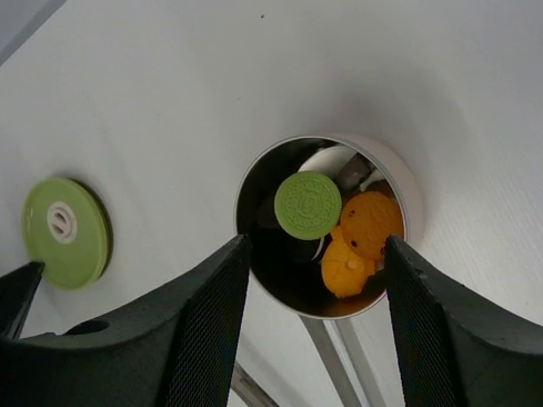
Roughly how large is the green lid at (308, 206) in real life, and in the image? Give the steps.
Real span ≈ 4.4 cm
Endpoints: (308, 171), (308, 239)
Span in the image = 239 - 171 = 68 px
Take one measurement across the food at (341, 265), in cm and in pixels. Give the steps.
Real span ≈ 3.3 cm
Endpoints: (327, 251), (363, 287)
Span in the image = √((363 - 327)² + (287 - 251)²) = 51 px
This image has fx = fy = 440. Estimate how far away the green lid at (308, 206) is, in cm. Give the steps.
Depth = focal length · real span / span in the image = 440 · 4.4 / 68 = 28.5 cm
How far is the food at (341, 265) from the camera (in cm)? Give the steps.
Depth = focal length · real span / span in the image = 440 · 3.3 / 51 = 28.5 cm
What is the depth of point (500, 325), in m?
0.08
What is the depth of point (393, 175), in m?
0.26
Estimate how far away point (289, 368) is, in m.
0.36
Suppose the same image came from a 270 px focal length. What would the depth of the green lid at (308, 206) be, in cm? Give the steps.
Depth = focal length · real span / span in the image = 270 · 4.4 / 68 = 17.5 cm
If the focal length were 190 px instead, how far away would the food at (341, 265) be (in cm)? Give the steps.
Depth = focal length · real span / span in the image = 190 · 3.3 / 51 = 12.3 cm
